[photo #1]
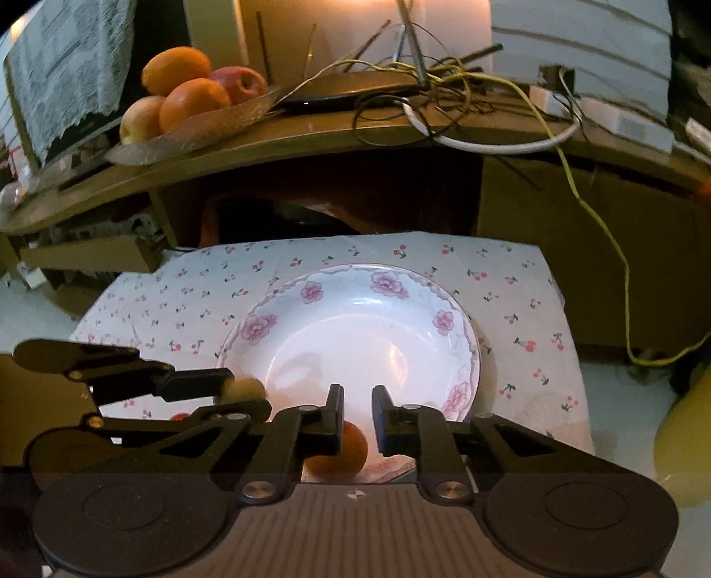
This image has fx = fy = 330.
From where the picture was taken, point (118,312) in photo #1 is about 13 inches away.
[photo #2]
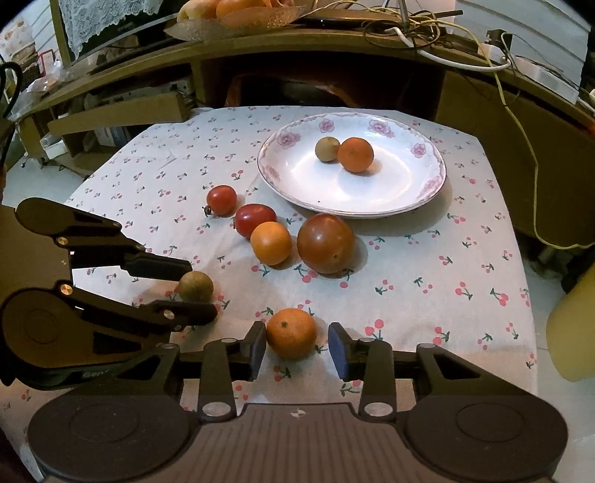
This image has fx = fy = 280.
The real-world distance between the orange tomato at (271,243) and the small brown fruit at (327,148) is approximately 5 inches.
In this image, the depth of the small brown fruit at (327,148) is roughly 10 inches.
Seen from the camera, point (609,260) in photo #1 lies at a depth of 11 inches.
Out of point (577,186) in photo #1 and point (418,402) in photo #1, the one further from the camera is point (577,186) in photo #1.
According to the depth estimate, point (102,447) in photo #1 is 3 inches from the camera.
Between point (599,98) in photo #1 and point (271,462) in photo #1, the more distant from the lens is point (599,98) in photo #1.
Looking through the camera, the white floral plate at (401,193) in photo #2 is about 9 inches away.
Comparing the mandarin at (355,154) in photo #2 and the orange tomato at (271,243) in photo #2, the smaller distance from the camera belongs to the orange tomato.
